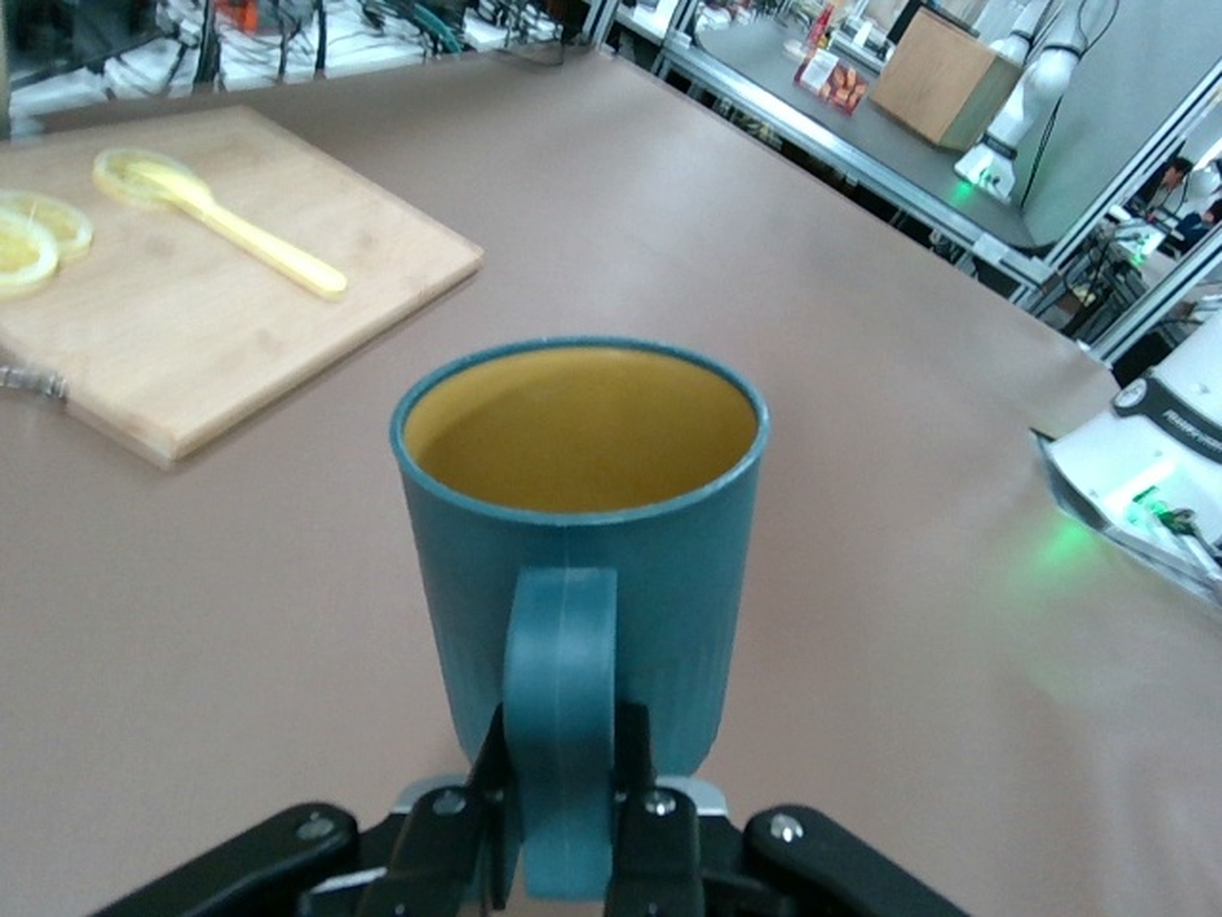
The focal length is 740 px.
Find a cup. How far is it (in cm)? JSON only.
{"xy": [579, 469], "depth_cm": 19.8}
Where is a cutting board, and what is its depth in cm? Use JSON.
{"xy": [172, 333], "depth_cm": 40.1}
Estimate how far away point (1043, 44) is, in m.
2.26
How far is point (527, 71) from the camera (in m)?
1.09
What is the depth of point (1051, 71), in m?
2.17
